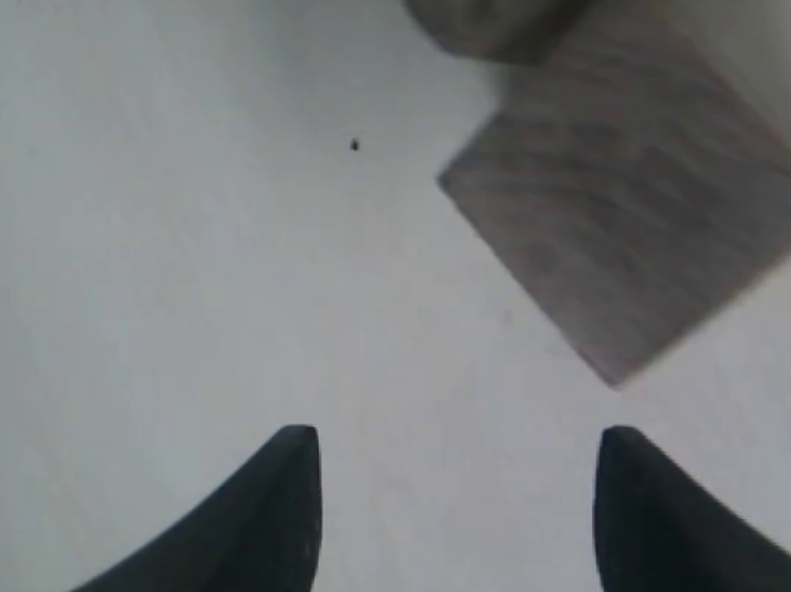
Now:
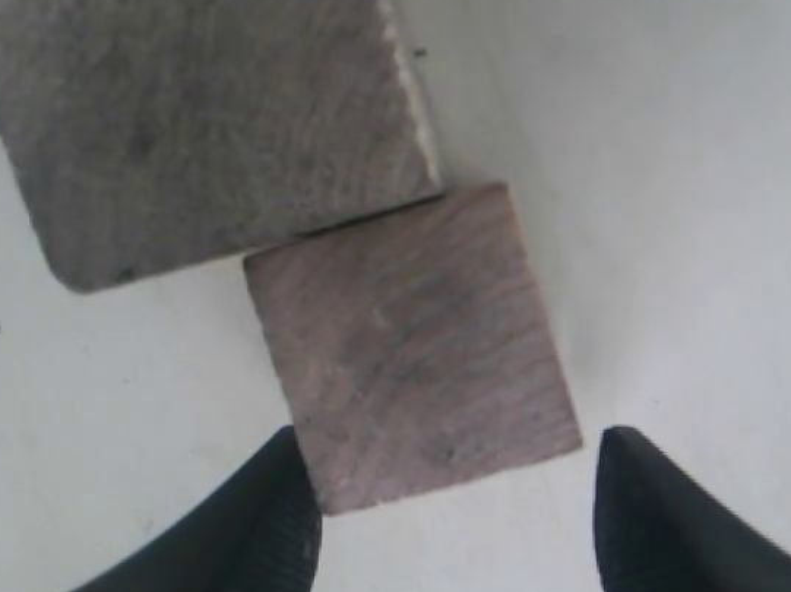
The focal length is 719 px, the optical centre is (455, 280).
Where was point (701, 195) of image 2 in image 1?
out of view
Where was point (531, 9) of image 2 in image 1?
out of view
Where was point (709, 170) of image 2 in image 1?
out of view
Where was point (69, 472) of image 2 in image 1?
[431, 272]
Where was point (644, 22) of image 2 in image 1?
out of view
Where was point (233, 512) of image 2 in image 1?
on the gripper
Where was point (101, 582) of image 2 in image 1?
on the gripper
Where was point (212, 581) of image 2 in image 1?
on the gripper
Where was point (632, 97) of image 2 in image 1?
out of view
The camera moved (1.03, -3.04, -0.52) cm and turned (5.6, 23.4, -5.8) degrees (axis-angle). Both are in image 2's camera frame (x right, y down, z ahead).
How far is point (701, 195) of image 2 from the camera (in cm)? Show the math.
Same point in image 1: out of view, so can't triangulate
Depth by eye: about 13.6 cm
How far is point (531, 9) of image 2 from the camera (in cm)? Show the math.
Same point in image 1: out of view, so can't triangulate
Depth by eye: about 13.3 cm
